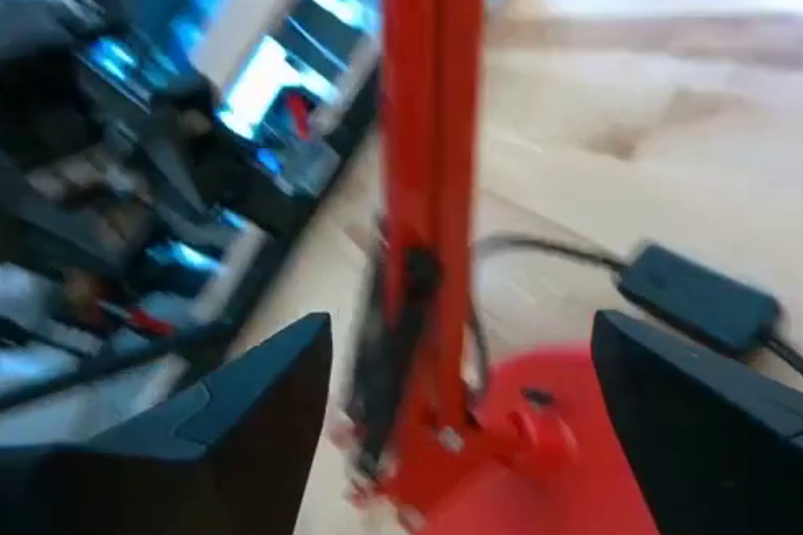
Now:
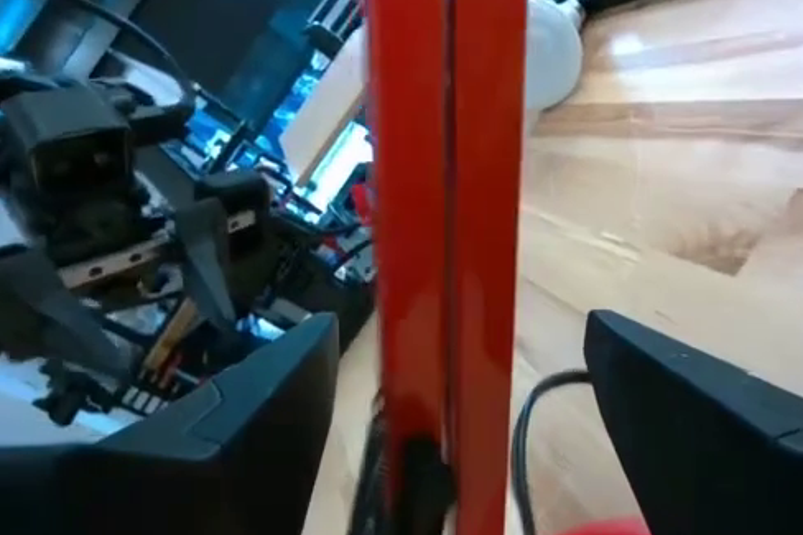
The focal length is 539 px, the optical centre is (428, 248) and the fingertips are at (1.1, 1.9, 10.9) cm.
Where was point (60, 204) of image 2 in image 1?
[19, 116]
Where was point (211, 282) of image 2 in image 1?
[179, 184]
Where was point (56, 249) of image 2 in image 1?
[21, 155]
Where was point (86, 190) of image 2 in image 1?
[41, 101]
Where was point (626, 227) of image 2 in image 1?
[542, 127]
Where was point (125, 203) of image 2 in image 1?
[80, 113]
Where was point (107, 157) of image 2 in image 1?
[54, 69]
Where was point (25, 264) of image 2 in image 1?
[0, 168]
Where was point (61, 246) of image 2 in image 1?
[25, 152]
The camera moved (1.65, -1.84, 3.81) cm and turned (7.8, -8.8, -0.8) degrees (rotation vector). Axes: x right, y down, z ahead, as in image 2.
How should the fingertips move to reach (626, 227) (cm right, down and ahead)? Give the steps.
In image 1: (542, 127)
Lens distortion: small, but the parallax is too slight for a reliable depth
Depth by eye ≈ 30.2 cm
Right of the camera = (x - centre x) * depth / focal length = (626 - 428) * 30.2 / 539 = 11.1 cm
Down from the camera = (y - centre y) * depth / focal length = (227 - 248) * 30.2 / 539 = -1.2 cm
From the fingertips = (right, down, depth) - fingertips = (11.1, -1.2, 30.2) - (1.1, 1.9, 10.9) = (10.0, -3.1, 19.3) cm
Would the fingertips close on that exact spot? no
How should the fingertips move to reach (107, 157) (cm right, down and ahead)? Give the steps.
In image 1: (54, 69)
Lens distortion: small
Without the rotation = (54, 69) rotated by (-7.8, 8.8, 0.8) degrees = (177, 155)
Parallax in x = 177 - 107 = 70 px
Pixels from centre = 177 - 428 = -251 px
Depth = (focal length * move right - pixels from centre * move ahead) / parallax = (539 * 1.65 - (-251) * 3.81) / 70 = (889.35 - (-956.31)) / 70 = 1845.66 / 70 = 26.4 cm
Right of the camera ≈ -15.9 cm
Down from the camera ≈ -4.5 cm
From the fingertips = (right, down, depth) - fingertips = (-15.9, -4.5, 26.4) - (1.1, 1.9, 10.9) = (-17.0, -6.4, 15.5) cm
Would the fingertips close on that exact spot? no
